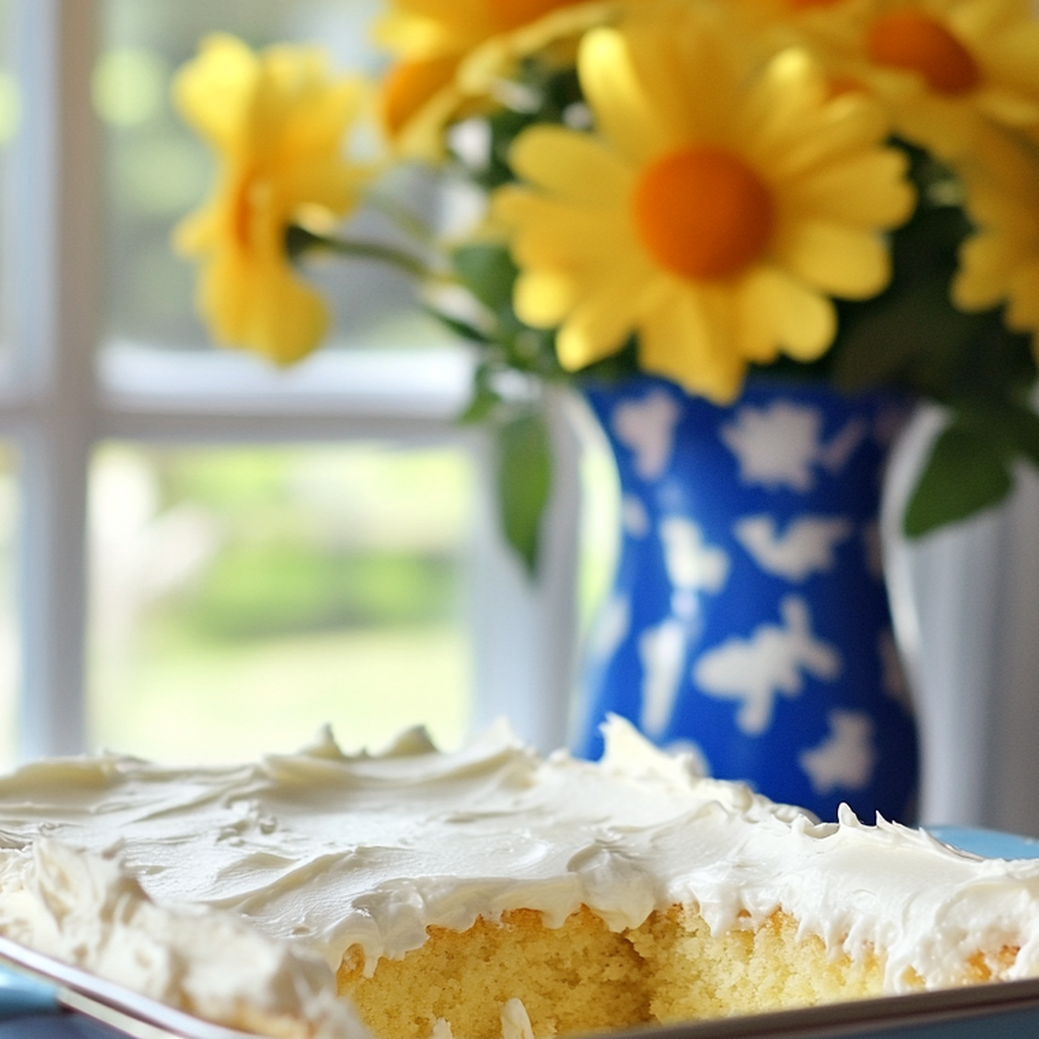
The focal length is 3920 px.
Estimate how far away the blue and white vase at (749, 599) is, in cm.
101.1
